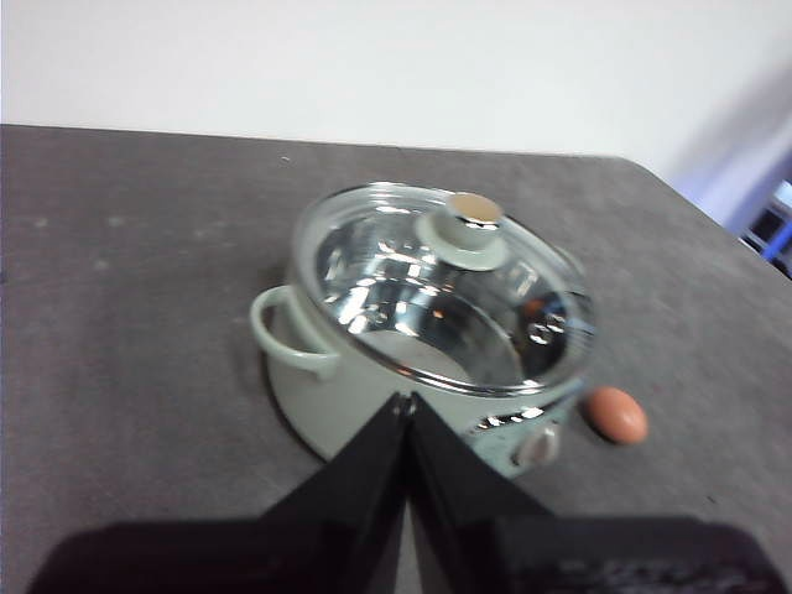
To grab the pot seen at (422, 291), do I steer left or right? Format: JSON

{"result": "right"}

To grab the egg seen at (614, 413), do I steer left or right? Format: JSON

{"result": "right"}

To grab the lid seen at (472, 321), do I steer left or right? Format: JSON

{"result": "right"}

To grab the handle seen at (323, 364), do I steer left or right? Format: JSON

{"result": "left"}

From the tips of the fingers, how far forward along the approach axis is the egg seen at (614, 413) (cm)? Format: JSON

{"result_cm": 33.5}

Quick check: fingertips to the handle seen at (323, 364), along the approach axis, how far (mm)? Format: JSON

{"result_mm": 199}

